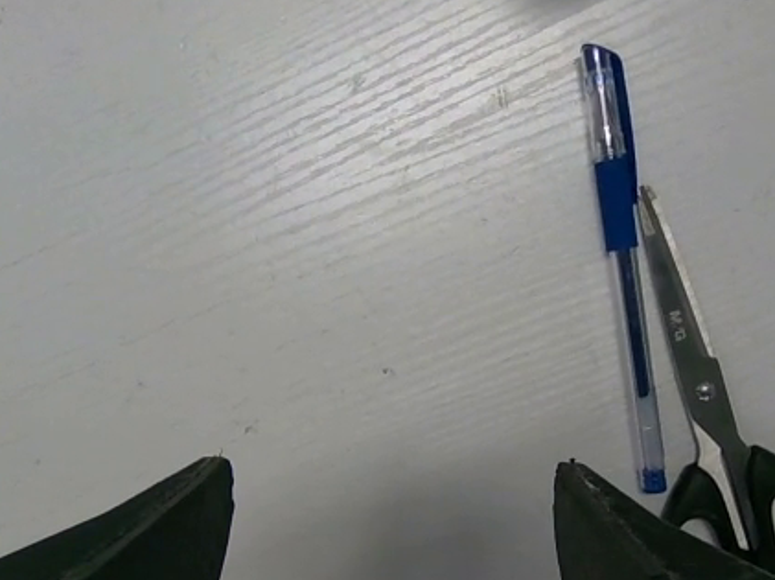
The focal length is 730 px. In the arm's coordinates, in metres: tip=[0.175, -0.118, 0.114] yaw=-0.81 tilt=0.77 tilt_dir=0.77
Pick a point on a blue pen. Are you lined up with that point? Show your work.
Blue pen: pixel (610, 129)
Where the gripper would land, going straight down: (407, 408)
Error right in the picture ≈ 0.066 m
Error up in the picture ≈ 0.091 m
Picture right, in the arm's axes = (cos(yaw), sin(yaw)) = (cos(-0.81), sin(-0.81)) = (0.689, -0.724)
Picture up, in the arm's axes = (-sin(yaw), cos(yaw)) = (0.724, 0.689)
Move = error right × picture right + error up × picture up = 0.066 × (0.689, -0.724) + 0.091 × (0.724, 0.689) = (0.111, 0.015) m
Goal = tip + move = (0.175, -0.118) + (0.111, 0.015) = (0.286, -0.103) m
Length of the move = √(0.111² + 0.015²) = 0.112 m
Lined up (within 0.02 m)? 0.112 ≥ 0.02, so no
